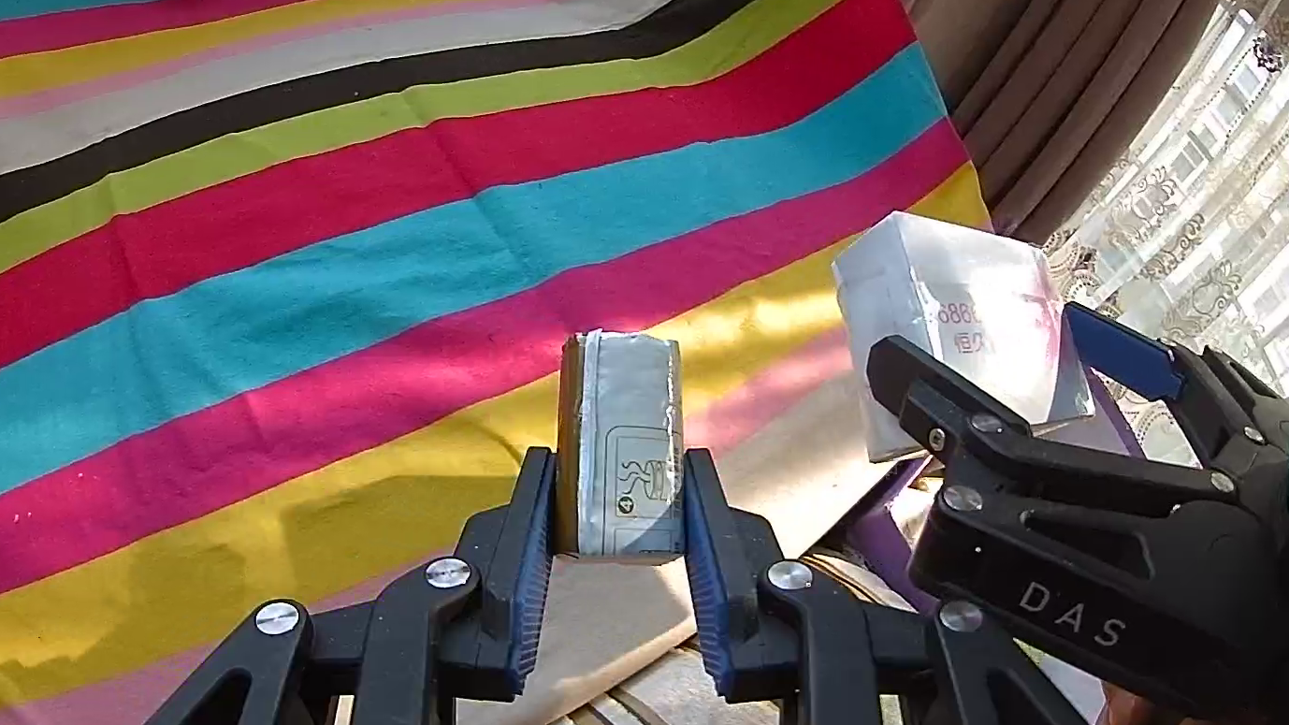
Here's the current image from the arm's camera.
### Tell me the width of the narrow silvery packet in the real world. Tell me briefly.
Approximately 24 mm.

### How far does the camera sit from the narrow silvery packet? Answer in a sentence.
It's roughly 105 mm from the lens.

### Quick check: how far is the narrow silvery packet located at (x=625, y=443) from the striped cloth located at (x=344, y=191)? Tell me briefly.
About 229 mm apart.

